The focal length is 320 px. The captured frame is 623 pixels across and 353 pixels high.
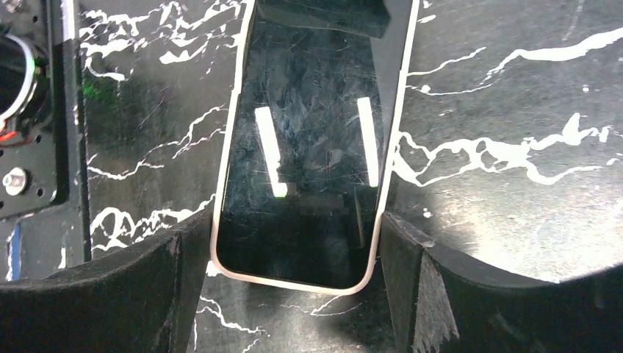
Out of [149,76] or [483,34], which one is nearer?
[483,34]

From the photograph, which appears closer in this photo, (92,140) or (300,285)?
(300,285)

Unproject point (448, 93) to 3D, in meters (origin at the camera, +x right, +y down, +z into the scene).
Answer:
(0.066, -0.042, 0.153)

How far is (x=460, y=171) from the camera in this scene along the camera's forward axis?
147 millimetres

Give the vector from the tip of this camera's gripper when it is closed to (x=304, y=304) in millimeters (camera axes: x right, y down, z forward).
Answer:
(4, 45, 12)

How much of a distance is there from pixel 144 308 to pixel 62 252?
0.212m

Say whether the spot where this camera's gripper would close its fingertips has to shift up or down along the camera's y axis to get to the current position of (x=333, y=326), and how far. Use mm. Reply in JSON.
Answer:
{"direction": "down", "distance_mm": 54}

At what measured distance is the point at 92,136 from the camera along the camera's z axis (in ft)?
0.725

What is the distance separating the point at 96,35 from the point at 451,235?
0.274 meters

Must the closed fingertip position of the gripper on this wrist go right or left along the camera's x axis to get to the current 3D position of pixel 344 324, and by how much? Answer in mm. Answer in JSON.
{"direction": "right", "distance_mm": 24}

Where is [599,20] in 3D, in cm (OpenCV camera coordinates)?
(12.5, -7.0, 13.8)

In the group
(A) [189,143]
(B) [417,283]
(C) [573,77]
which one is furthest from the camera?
(A) [189,143]

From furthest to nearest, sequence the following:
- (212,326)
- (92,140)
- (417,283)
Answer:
(92,140) > (212,326) > (417,283)

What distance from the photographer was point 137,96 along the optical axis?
8.39 inches

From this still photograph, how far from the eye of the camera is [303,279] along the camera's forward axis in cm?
14.2

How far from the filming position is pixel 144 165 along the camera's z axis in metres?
0.203

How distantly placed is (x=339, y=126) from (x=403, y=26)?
0.059 m

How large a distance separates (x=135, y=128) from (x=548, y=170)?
233 millimetres

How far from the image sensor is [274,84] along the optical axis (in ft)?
0.506

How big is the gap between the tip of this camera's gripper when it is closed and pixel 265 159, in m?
0.030

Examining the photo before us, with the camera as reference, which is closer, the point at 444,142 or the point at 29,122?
the point at 444,142

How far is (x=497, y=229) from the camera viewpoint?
140mm

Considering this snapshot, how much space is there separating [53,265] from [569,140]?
12.30 inches

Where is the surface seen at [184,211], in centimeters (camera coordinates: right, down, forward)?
(-7.6, 1.9, 19.0)

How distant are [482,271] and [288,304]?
0.111m

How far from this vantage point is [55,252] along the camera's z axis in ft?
0.724

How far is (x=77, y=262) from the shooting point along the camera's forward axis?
214mm
